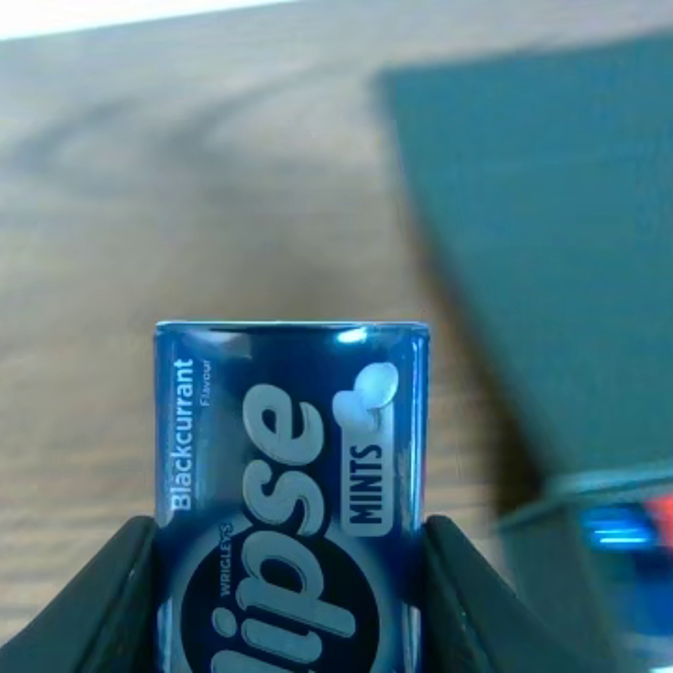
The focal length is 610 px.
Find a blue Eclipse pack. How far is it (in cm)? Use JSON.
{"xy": [290, 399], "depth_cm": 8.2}
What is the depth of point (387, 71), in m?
0.330
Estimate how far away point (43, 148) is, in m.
0.317
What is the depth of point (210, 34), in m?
0.346
